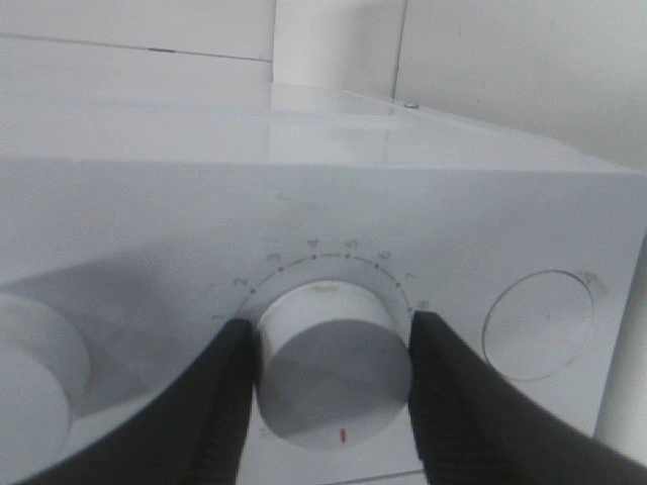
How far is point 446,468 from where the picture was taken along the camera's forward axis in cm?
8.6

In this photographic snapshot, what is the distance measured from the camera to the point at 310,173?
11.2cm

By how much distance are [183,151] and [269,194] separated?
0.024m

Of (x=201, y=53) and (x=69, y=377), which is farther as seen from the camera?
(x=201, y=53)

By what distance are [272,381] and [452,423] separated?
0.040 meters

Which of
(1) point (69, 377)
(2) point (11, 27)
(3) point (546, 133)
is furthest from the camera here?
(2) point (11, 27)

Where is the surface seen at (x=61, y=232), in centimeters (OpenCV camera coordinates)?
(-5.5, 0.2, 10.7)

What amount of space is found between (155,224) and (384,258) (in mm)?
52

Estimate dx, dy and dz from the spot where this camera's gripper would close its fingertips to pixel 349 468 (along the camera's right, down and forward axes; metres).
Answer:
(0.007, 0.036, 0.021)

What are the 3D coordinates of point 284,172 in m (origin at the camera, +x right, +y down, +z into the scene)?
(-0.009, -0.011, 0.111)

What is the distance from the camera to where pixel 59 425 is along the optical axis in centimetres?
10.4

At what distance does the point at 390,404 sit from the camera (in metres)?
0.113

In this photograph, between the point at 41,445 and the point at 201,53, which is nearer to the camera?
the point at 41,445

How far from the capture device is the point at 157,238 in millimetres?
110

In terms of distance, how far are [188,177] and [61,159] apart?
0.97 inches

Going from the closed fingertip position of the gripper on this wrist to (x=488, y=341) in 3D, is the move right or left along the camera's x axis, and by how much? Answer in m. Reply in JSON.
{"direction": "right", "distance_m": 0.043}

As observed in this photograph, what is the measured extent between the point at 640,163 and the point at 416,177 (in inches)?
3.77

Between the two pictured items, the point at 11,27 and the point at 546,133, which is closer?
the point at 546,133

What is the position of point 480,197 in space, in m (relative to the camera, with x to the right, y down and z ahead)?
(0.037, -0.006, 0.121)

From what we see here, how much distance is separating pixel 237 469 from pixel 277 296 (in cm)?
3.8

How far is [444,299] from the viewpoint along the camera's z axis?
0.414ft

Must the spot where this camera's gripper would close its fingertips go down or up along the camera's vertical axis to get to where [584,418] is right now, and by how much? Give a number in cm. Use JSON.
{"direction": "down", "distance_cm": 2.6}

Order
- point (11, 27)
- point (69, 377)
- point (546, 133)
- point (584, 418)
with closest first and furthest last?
point (69, 377), point (584, 418), point (546, 133), point (11, 27)

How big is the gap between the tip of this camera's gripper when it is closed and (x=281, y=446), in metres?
0.032

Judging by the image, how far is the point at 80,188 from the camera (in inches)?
4.10

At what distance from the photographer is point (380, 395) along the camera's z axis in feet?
0.369

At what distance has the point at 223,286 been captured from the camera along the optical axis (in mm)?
115
